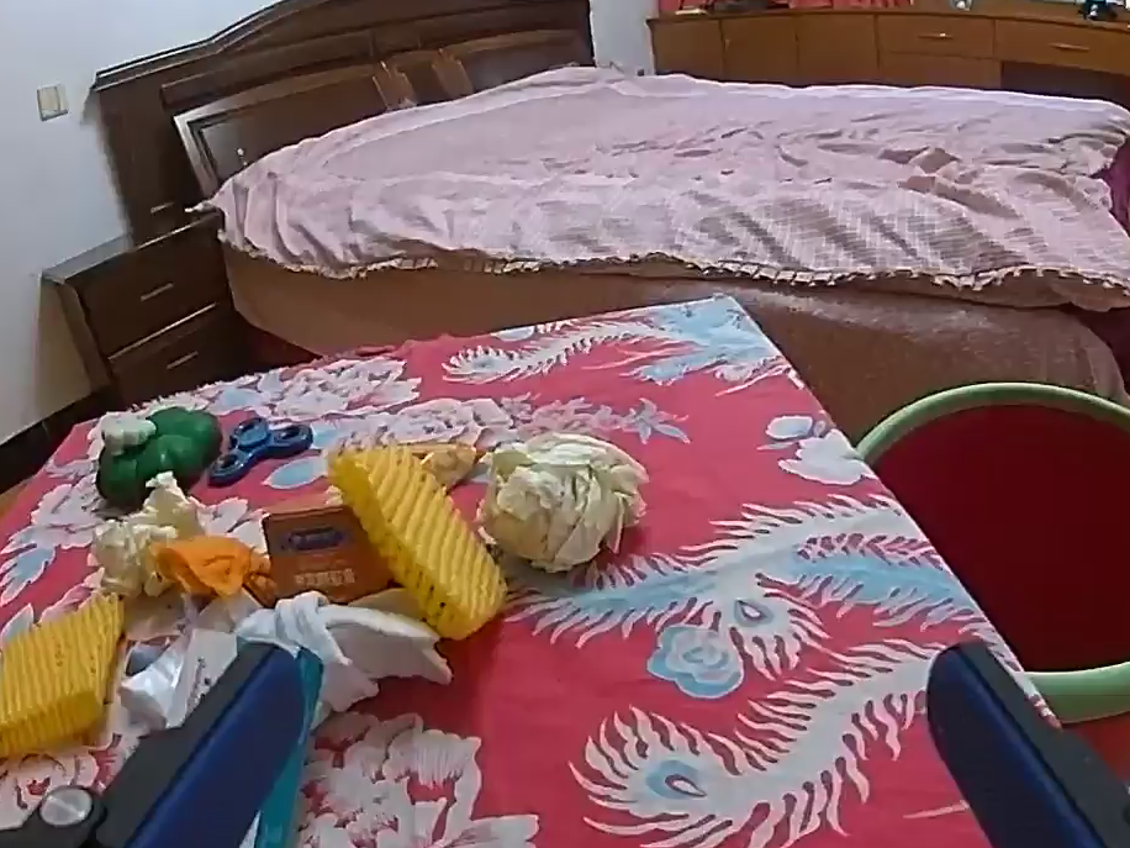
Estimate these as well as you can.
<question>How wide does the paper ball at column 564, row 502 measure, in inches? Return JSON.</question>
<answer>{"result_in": 2.7}</answer>
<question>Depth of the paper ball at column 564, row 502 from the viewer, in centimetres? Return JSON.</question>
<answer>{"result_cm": 30.4}</answer>
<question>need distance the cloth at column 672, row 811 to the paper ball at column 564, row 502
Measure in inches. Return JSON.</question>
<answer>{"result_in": 5.2}</answer>
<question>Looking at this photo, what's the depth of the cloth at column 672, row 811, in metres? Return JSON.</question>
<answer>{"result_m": 0.212}</answer>
